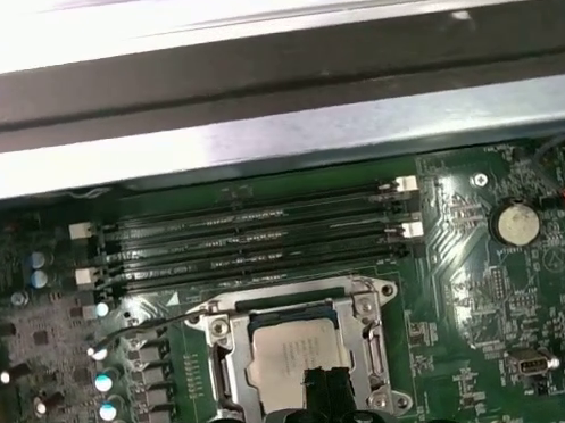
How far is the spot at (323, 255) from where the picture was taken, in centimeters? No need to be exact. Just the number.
22

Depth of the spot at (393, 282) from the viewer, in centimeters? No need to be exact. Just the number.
22

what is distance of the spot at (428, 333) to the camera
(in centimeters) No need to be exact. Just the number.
22

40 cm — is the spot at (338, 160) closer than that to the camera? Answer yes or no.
yes

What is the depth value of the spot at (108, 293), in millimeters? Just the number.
208

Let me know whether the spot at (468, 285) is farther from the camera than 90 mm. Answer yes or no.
yes

